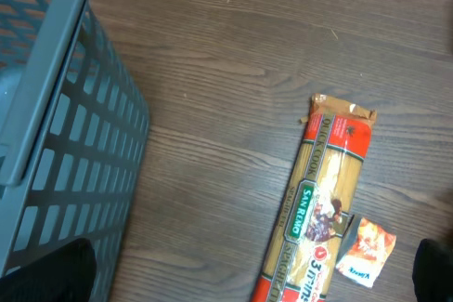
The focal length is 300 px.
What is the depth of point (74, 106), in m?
0.211
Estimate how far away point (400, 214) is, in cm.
40.9
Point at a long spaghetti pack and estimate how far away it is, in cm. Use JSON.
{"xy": [311, 224], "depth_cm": 37.1}
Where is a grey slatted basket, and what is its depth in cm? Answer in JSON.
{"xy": [51, 117], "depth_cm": 16.3}
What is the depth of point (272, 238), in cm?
39.2
